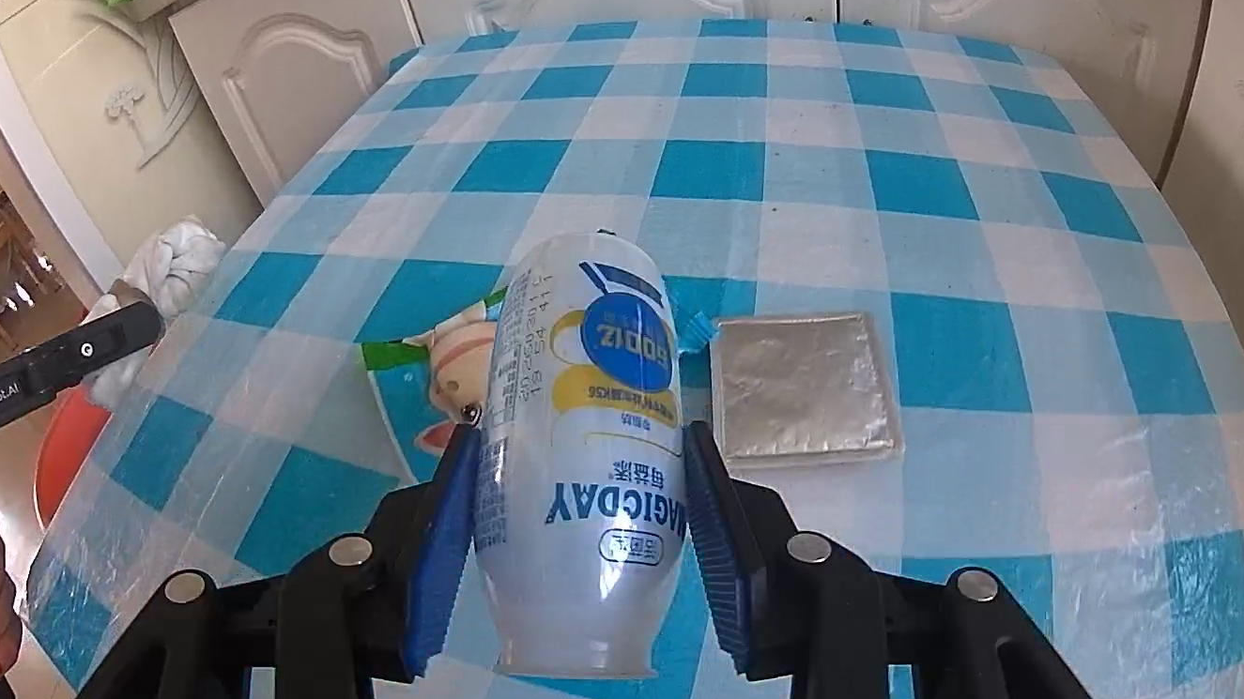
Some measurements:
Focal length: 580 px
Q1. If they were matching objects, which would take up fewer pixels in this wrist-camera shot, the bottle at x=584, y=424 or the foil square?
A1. the foil square

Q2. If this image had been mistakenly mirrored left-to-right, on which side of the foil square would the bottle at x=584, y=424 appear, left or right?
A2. right

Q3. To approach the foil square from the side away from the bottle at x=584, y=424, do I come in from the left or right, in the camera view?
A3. right

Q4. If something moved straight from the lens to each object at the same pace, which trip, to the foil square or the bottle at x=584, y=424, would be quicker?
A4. the bottle

